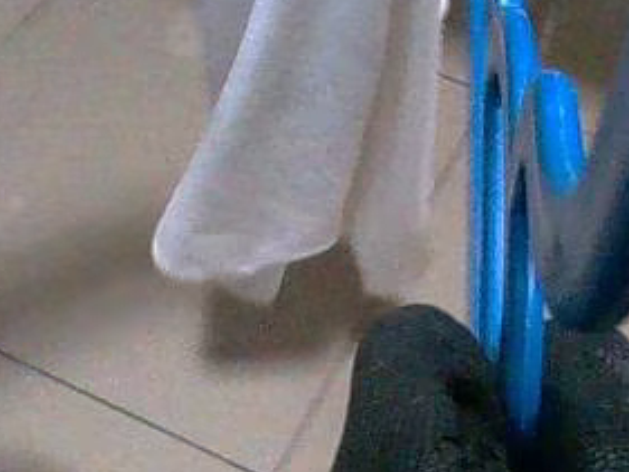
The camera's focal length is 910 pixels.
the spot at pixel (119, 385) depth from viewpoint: 918mm
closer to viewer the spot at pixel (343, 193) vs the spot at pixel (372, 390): the spot at pixel (372, 390)
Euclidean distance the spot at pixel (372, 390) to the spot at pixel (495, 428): 12mm
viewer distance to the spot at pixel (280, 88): 526mm
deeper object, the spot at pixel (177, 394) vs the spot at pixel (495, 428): the spot at pixel (177, 394)
